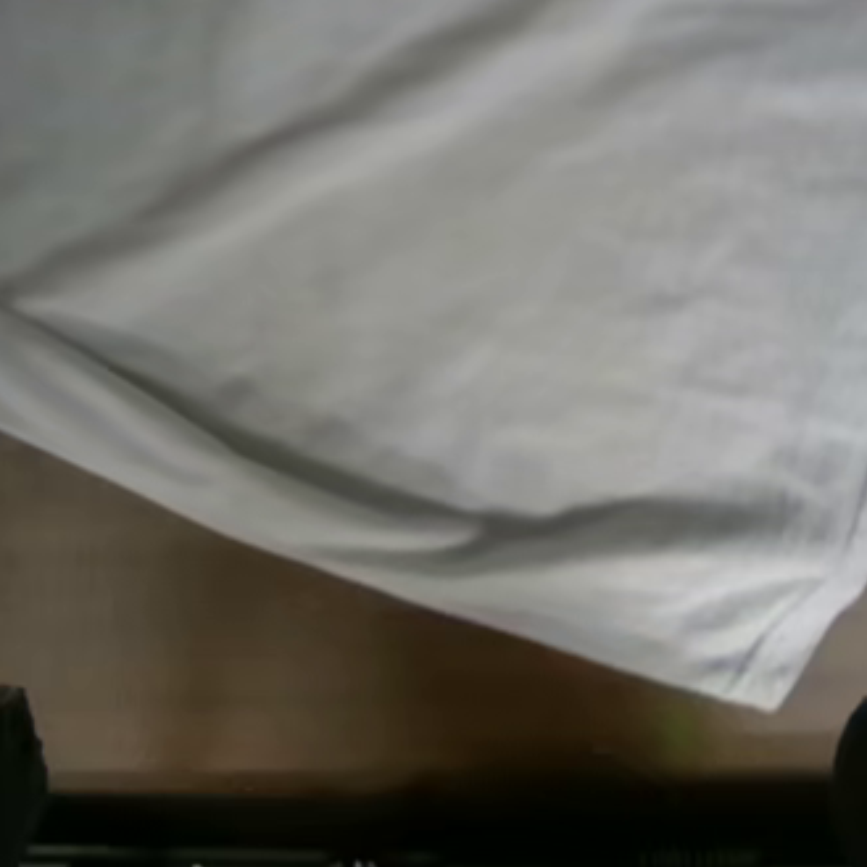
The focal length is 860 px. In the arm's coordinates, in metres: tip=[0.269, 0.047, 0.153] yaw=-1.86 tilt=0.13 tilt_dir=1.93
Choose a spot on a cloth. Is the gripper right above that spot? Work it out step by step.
Cloth: pixel (483, 262)
Spot straight below the gripper: (503, 261)
Gap right in the image ≈ -0.006 m
Gap up in the image ≈ -0.001 m
Image right, in the arm's axes = (cos(yaw), sin(yaw)) = (cos(-1.86), sin(-1.86)) = (-0.285, -0.958)
Image up, in the arm's axes = (-sin(yaw), cos(yaw)) = (0.958, -0.285)
Move = gap right × image right + gap up × image up = -0.006 × (-0.285, -0.958) + (-0.001) × (0.958, -0.285) = (0.001, 0.006) m
New position = tip + move = (0.269, 0.047) + (0.001, 0.006) = (0.270, 0.053) m
Length of the move = √(0.001² + 0.006²) = 0.006 m
Lined up (within 0.02 m)? 0.006 < 0.02, so yes
